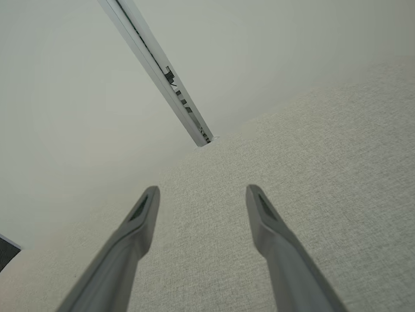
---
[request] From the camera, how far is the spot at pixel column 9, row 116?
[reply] ~643 mm
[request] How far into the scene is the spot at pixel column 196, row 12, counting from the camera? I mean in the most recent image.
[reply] ~570 mm
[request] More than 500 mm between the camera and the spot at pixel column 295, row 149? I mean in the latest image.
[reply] no
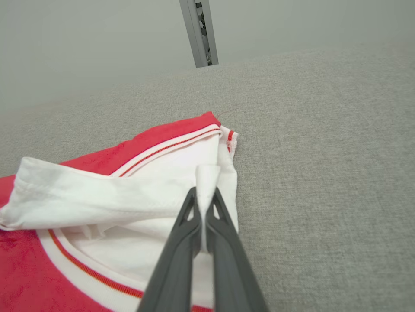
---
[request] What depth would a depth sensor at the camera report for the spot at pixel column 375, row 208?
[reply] ~128 mm
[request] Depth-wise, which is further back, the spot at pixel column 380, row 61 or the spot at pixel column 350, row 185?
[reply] the spot at pixel column 380, row 61
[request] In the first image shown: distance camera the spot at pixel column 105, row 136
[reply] ~701 mm
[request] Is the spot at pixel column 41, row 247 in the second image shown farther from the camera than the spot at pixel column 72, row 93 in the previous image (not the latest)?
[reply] no
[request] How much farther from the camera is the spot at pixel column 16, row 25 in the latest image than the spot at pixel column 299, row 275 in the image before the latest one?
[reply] 500 mm
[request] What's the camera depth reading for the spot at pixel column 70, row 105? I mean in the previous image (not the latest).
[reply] ~648 mm
